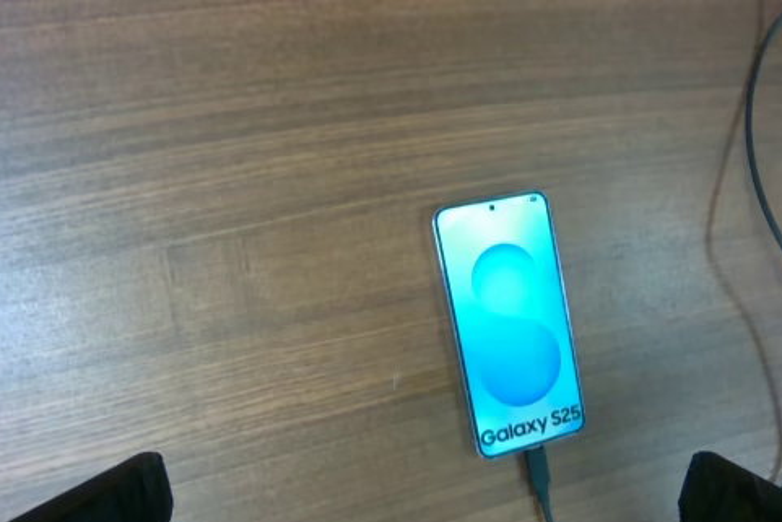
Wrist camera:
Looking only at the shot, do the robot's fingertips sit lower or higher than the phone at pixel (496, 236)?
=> lower
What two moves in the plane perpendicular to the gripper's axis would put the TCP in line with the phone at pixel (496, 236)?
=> 0.038 metres to the right / 0.030 metres down
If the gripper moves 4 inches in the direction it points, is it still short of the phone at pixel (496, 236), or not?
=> yes
